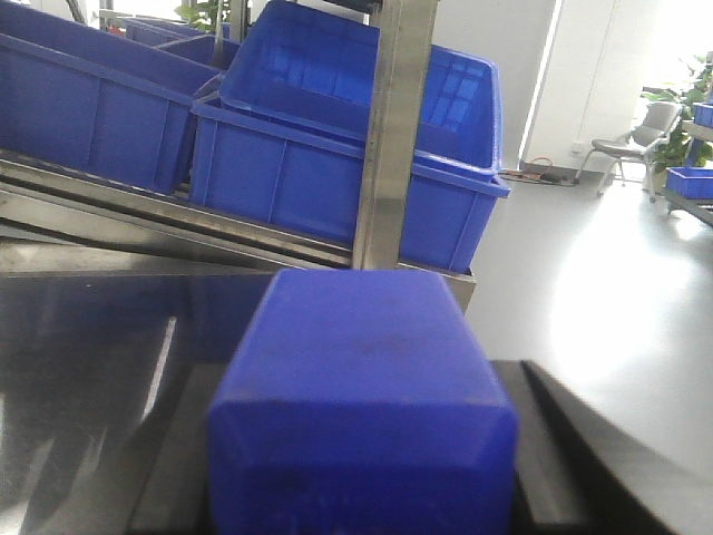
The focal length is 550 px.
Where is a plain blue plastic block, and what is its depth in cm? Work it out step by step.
Position in the image: (362, 417)
Endpoints: (213, 402), (509, 402)
Span in pixels = 509 - 213 = 296 px
Physical span: about 3.9 cm
Distance from the camera = focal length * physical span / span in pixels = 550 * 3.9 / 296 = 7.2 cm
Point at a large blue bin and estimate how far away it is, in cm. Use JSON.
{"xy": [303, 66], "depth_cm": 106.2}
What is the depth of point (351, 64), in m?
1.063
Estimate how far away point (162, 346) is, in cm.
57.4
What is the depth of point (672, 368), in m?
2.093
